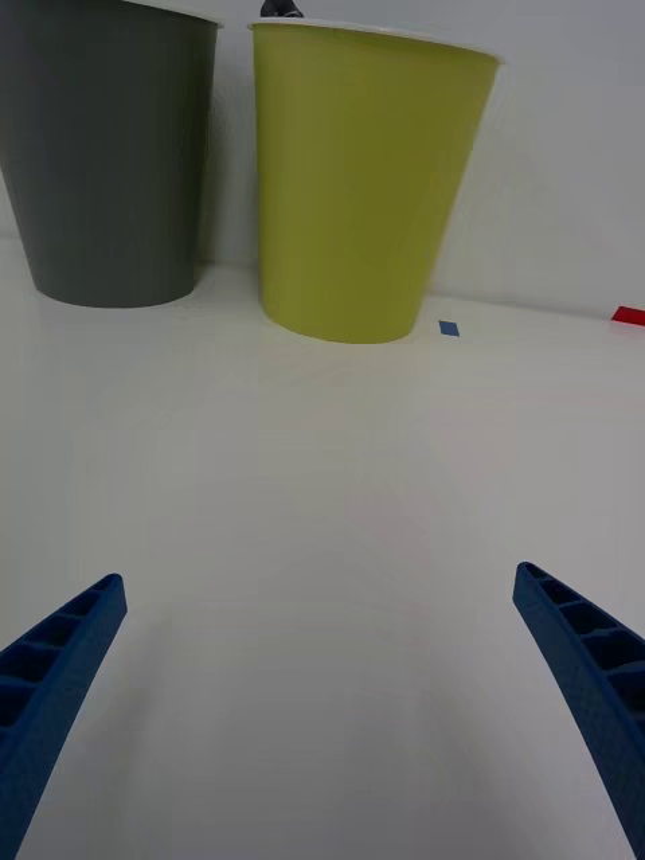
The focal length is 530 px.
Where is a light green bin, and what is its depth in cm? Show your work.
Location: (362, 165)
Edges: (332, 339), (377, 30)
Apparent size = √((377 − 332)² + (339 − 30)²) = 312 px
Physical size ≈ 22.7 cm
Distance from the camera = focal length × physical size / apparent size = 530 × 22.7 / 312 = 38.6 cm
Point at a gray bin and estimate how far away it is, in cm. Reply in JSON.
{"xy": [104, 136], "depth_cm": 39.9}
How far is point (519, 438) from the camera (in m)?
0.377
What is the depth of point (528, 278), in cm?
61.9
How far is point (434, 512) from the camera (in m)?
0.297
